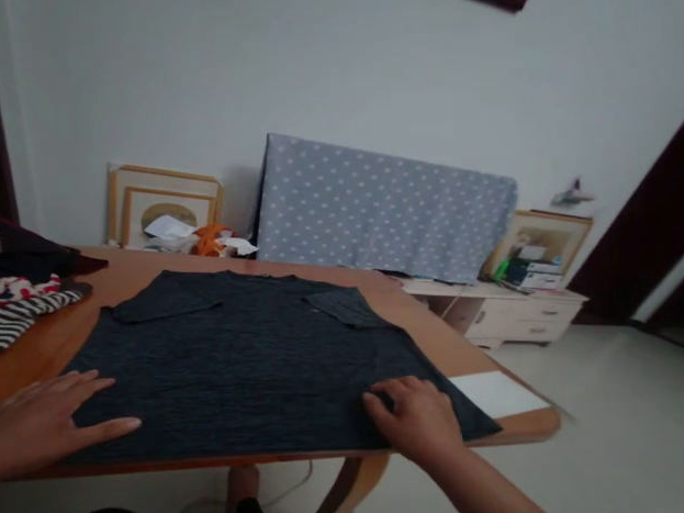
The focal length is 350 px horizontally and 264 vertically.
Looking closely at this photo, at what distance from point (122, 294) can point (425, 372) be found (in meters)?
0.60

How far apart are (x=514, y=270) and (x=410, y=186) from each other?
112.0cm

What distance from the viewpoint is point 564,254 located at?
8.233 feet

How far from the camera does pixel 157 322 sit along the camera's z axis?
1.896 feet

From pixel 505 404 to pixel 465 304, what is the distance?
5.342 ft

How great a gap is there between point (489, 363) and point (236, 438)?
0.50 m

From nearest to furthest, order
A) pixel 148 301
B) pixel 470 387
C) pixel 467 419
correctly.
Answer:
pixel 467 419
pixel 470 387
pixel 148 301

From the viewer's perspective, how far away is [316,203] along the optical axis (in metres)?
1.61

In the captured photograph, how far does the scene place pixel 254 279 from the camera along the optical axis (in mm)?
861

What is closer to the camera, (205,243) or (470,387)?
(470,387)

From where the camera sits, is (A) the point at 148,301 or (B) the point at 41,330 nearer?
(B) the point at 41,330

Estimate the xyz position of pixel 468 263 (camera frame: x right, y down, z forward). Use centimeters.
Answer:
(72.2, 6.3, 213.0)

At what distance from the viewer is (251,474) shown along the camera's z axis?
2.796 ft

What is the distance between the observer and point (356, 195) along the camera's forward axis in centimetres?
165.5

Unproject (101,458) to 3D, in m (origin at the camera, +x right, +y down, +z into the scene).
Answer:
(-0.231, 0.257, 0.293)

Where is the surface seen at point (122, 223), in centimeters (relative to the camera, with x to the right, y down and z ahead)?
(-105.2, -20.7, 159.6)

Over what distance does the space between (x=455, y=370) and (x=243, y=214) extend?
4.265ft

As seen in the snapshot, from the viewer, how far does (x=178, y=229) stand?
1582 mm

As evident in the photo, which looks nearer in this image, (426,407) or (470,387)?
(426,407)

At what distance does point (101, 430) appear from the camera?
0.31m

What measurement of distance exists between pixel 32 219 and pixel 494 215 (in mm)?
2265

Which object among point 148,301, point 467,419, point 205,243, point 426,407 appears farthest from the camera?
point 205,243

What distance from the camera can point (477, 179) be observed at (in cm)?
183.8
